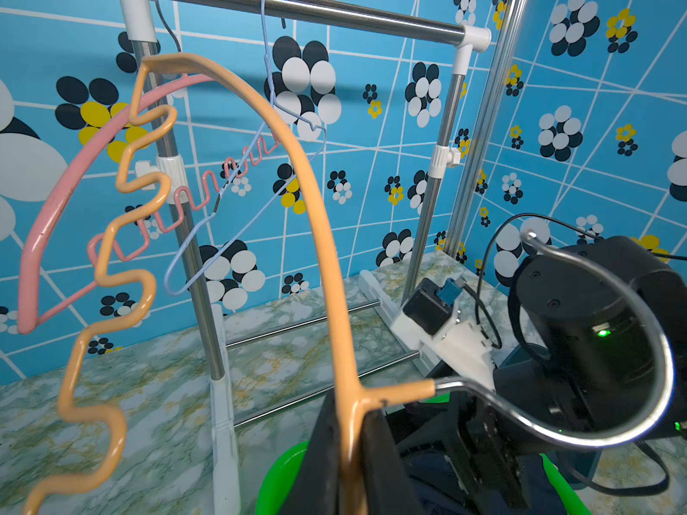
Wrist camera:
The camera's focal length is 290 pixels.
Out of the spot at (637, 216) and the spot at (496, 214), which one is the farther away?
the spot at (496, 214)

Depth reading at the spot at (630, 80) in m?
0.558 meters

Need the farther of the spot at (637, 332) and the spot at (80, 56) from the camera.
the spot at (80, 56)

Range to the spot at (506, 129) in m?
0.787 meters

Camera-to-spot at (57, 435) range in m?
0.473 meters

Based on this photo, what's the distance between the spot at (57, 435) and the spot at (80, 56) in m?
0.535 meters

